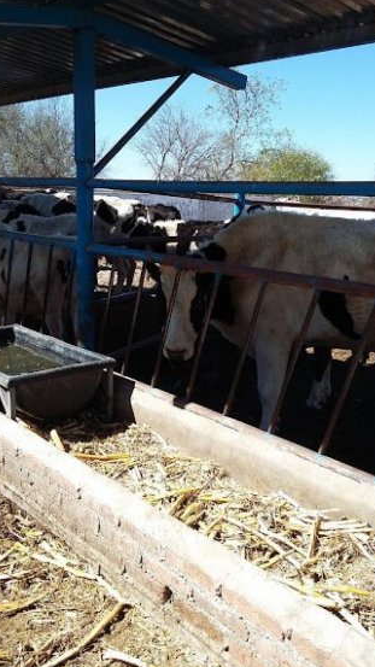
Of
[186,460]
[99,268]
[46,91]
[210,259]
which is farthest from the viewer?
[99,268]

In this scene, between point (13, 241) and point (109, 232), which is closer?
point (13, 241)

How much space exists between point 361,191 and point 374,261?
3.41 feet

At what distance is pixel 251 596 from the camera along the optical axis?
6.78 ft

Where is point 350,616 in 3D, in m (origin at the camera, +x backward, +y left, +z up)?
(-2.27, -0.61, -1.06)

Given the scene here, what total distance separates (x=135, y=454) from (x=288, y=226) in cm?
226

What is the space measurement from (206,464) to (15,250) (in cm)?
393

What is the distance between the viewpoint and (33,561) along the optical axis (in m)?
2.85

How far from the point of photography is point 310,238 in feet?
15.5

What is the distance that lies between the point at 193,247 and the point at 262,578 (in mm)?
3404

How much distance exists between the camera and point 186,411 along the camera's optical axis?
3687mm

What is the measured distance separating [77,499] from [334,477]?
1232 mm

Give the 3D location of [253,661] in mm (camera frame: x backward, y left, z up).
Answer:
(-2099, -228, -1127)

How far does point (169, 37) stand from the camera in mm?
5048

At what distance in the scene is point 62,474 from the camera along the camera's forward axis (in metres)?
2.87

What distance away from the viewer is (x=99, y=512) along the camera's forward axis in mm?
2687

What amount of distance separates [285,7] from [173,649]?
3979 mm

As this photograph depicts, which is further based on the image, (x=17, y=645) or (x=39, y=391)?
(x=39, y=391)

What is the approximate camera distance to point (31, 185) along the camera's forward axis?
577 cm

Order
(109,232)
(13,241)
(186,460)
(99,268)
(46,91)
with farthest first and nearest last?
1. (99,268)
2. (109,232)
3. (46,91)
4. (13,241)
5. (186,460)

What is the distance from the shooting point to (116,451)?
147 inches

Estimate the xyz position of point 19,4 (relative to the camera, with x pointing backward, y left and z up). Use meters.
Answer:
(-4.76, 1.32, 2.59)

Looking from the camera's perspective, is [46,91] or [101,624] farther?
[46,91]
